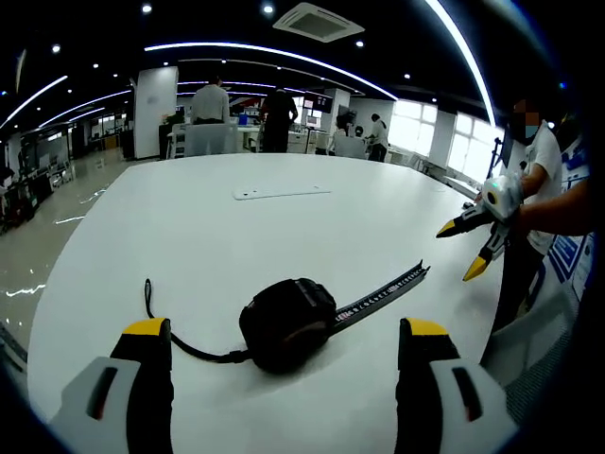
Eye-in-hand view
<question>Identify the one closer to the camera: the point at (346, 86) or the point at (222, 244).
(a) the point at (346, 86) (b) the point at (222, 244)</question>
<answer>b</answer>
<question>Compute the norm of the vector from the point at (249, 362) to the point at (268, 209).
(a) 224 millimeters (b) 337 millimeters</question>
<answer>b</answer>
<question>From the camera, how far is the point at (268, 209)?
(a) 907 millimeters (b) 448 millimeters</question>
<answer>b</answer>
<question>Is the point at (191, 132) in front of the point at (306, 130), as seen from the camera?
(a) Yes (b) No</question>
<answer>a</answer>
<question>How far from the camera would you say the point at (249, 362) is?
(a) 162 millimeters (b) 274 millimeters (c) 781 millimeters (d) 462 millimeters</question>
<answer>a</answer>
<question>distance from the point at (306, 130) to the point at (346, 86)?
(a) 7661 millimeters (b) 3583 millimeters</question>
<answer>b</answer>
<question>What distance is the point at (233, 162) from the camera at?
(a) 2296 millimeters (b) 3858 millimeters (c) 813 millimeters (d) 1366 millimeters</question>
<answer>c</answer>
